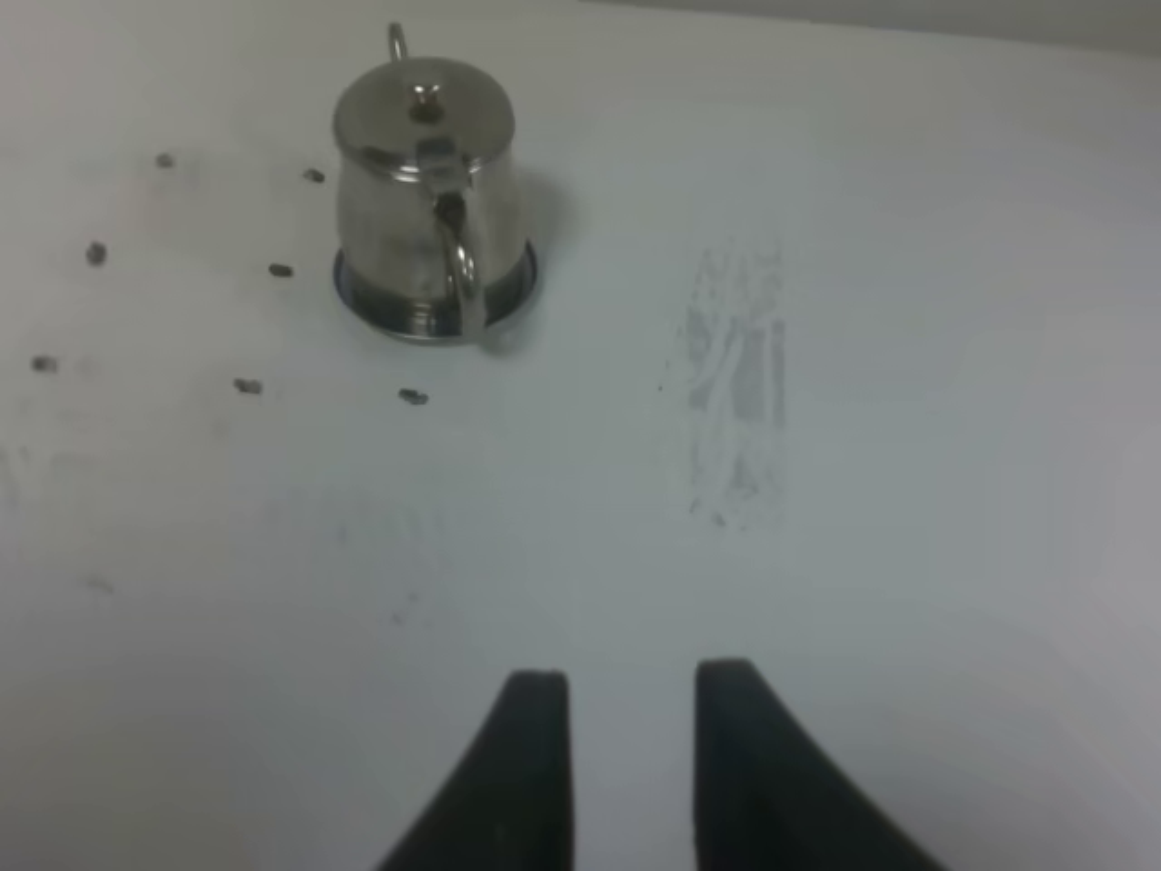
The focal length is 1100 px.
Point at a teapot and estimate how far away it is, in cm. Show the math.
Location: (430, 198)
Endpoints: (435, 58), (435, 342)
Size in pixels = 342 - 58 = 284 px
True size: about 11.7 cm
Depth = focal length * true size / size in pixels = 1100 * 11.7 / 284 = 45.3 cm
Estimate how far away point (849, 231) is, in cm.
55.5
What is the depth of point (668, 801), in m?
0.37
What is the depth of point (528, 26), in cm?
65.3
